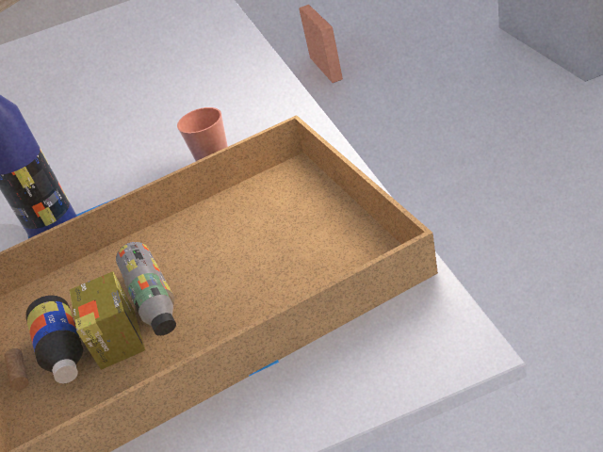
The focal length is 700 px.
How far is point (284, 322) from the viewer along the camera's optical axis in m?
0.865

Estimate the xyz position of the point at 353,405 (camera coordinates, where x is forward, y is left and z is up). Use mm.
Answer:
(820, -61, -211)

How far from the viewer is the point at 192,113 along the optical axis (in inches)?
48.60

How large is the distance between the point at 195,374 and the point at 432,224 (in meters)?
1.203

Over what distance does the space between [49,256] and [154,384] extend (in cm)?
40.1

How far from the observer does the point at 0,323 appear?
1063mm

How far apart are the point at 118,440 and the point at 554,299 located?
114.3 cm

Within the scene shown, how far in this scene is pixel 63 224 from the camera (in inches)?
43.34

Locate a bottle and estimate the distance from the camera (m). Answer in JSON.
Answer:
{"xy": [151, 299], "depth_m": 0.902}

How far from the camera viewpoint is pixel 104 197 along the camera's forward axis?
127.5cm

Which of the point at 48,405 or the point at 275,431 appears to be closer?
the point at 275,431

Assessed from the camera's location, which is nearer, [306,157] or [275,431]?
[275,431]

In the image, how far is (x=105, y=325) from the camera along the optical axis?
35.63 inches

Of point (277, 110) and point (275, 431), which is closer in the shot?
point (275, 431)

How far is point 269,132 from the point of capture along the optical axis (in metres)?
1.186

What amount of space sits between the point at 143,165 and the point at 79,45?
0.715 metres

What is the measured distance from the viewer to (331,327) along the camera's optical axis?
35.80 inches

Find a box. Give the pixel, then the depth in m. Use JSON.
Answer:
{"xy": [105, 320], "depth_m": 0.901}

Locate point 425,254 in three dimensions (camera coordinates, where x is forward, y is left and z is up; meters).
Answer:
(0.921, -0.163, -0.038)
